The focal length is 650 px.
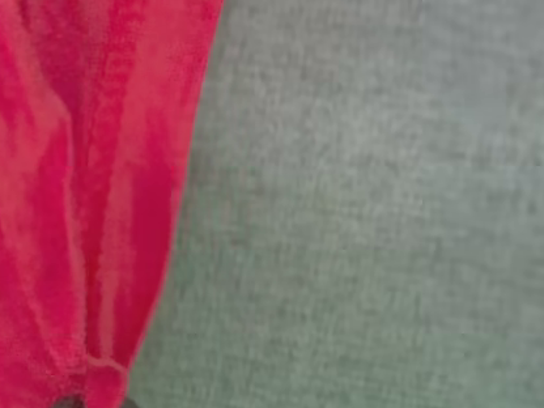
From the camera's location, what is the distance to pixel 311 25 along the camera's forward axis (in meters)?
0.11

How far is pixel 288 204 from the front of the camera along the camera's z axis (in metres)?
0.11

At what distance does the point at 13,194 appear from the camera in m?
0.10

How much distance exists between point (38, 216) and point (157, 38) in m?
0.03

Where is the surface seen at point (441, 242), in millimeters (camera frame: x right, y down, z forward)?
(26, 7, 114)

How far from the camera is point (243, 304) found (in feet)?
0.37

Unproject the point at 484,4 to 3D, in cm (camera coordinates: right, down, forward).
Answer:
(3.1, -2.9, 11.5)

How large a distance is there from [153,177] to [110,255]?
15 millimetres

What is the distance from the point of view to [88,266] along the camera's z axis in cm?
10.2

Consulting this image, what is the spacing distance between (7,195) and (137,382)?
41 millimetres

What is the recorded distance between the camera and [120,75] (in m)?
0.10

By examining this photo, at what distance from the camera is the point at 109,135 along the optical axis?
10.4cm

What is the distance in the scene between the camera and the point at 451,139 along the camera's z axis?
0.11m

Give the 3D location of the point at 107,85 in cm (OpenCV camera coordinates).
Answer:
(-2.6, -1.9, 10.5)

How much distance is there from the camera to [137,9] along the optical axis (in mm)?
105

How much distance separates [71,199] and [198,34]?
0.109 ft
